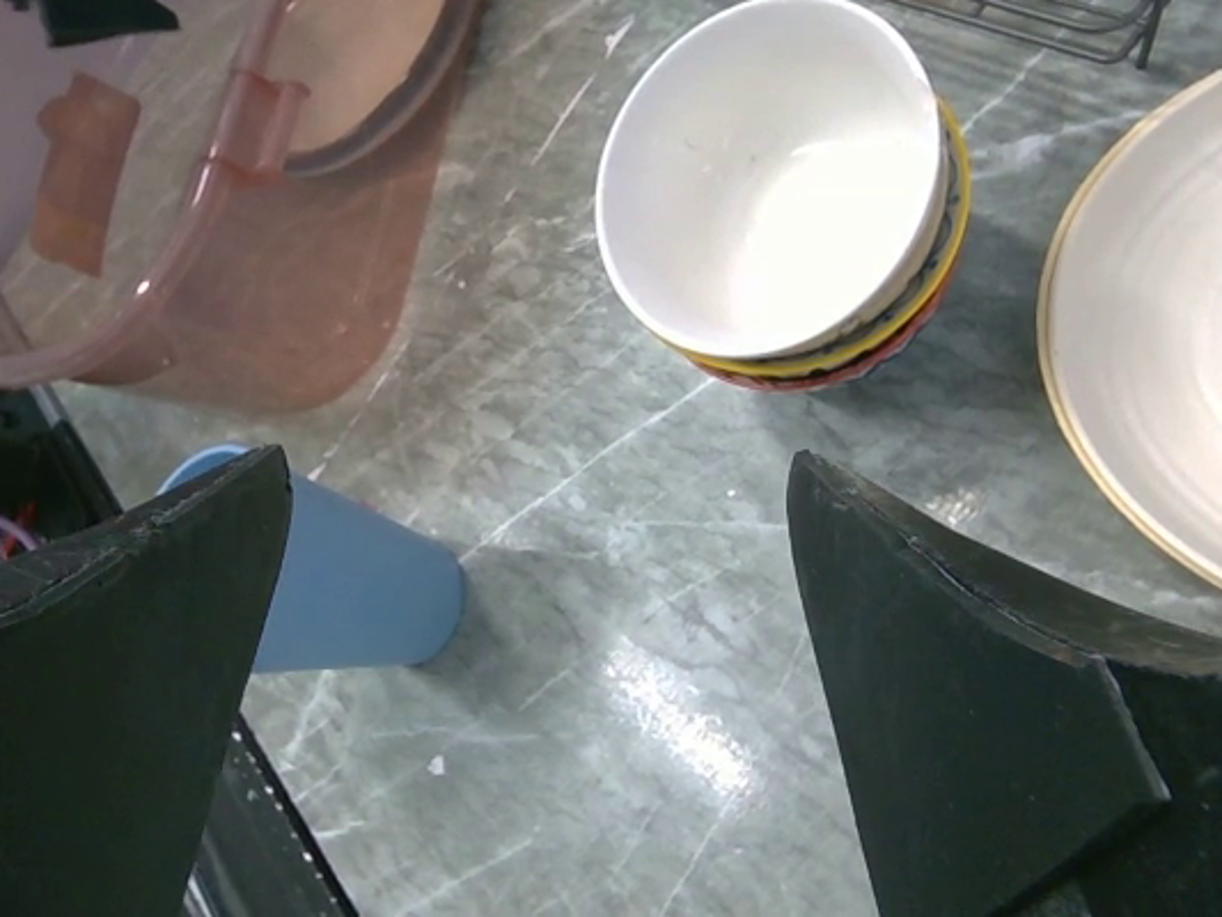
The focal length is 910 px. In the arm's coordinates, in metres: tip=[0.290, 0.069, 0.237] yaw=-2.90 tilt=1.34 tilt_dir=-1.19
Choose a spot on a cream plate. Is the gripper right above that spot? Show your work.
Cream plate: pixel (1161, 280)
Where the gripper would land: (877, 639)
Gap right in the image ≈ 0.113 m
Gap up in the image ≈ 0.108 m
Image right, in the arm's axes = (cos(yaw), sin(yaw)) = (cos(-2.90), sin(-2.90)) = (-0.971, -0.239)
Image up, in the arm's axes = (-sin(yaw), cos(yaw)) = (0.239, -0.971)
Move = gap right · image right + gap up · image up = 0.113 · (-0.971, -0.239) + 0.108 · (0.239, -0.971) = (-0.084, -0.132) m
New position = tip + move = (0.290, 0.069) + (-0.084, -0.132) = (0.206, -0.063) m
Distance to move = √((-0.084)² + (-0.132)²) = 0.156 m
Lined up (within 0.02 m)? 0.156 ≥ 0.02, so no
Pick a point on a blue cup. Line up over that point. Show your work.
Blue cup: pixel (372, 594)
Where the gripper would land: (877, 639)
Gap right in the image ≈ -0.182 m
Gap up in the image ≈ 0.020 m
Image right, in the arm's axes = (cos(yaw), sin(yaw)) = (cos(-2.90), sin(-2.90)) = (-0.971, -0.239)
Image up, in the arm's axes = (-sin(yaw), cos(yaw)) = (0.239, -0.971)
Move = gap right · image right + gap up · image up = -0.182 · (-0.971, -0.239) + 0.020 · (0.239, -0.971) = (0.182, 0.024) m
New position = tip + move = (0.290, 0.069) + (0.182, 0.024) = (0.472, 0.093) m
Distance to move = √(0.182² + 0.024²) = 0.184 m
Lined up before the move (within 0.02 m)? 0.184 ≥ 0.02, so no
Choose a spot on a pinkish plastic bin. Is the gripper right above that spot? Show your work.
Pinkish plastic bin: pixel (239, 262)
Where the gripper would land: (877, 639)
Gap right in the image ≈ -0.233 m
Gap up in the image ≈ 0.165 m
Image right, in the arm's axes = (cos(yaw), sin(yaw)) = (cos(-2.90), sin(-2.90)) = (-0.971, -0.239)
Image up, in the arm's axes = (-sin(yaw), cos(yaw)) = (0.239, -0.971)
Move = gap right · image right + gap up · image up = -0.233 · (-0.971, -0.239) + 0.165 · (0.239, -0.971) = (0.266, -0.105) m
New position = tip + move = (0.290, 0.069) + (0.266, -0.105) = (0.556, -0.036) m
Distance to move = √(0.266² + (-0.105)²) = 0.286 m
Lined up (within 0.02 m)? 0.286 ≥ 0.02, so no
